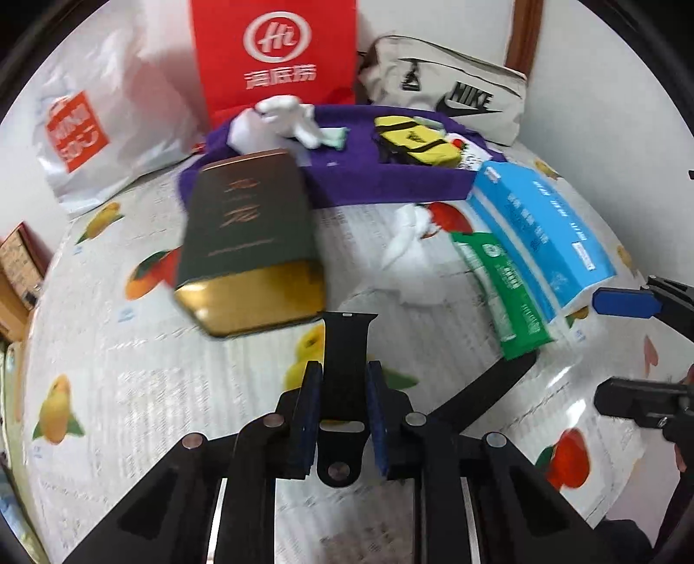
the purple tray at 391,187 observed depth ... 228 mm
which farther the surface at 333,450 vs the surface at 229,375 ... The surface at 229,375
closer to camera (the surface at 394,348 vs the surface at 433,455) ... The surface at 433,455
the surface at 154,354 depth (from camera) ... 151 mm
